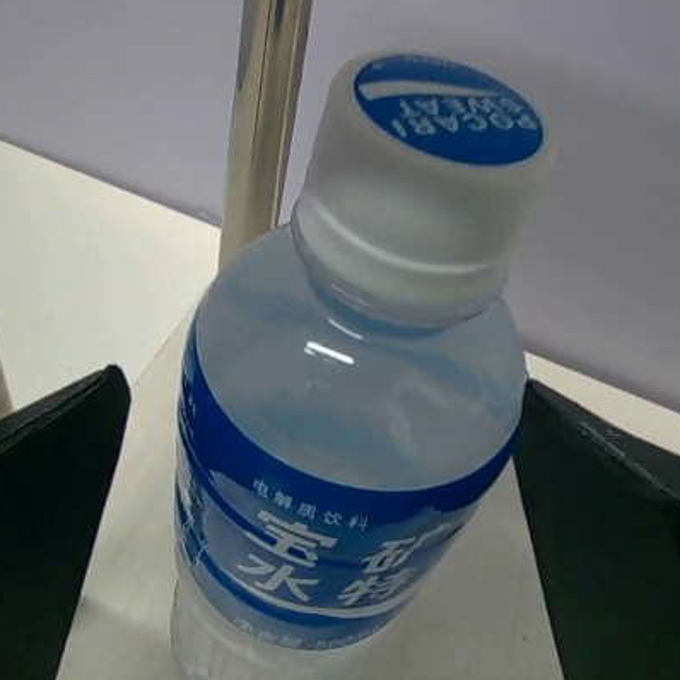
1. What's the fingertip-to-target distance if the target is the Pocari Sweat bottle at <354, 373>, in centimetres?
5.6 centimetres
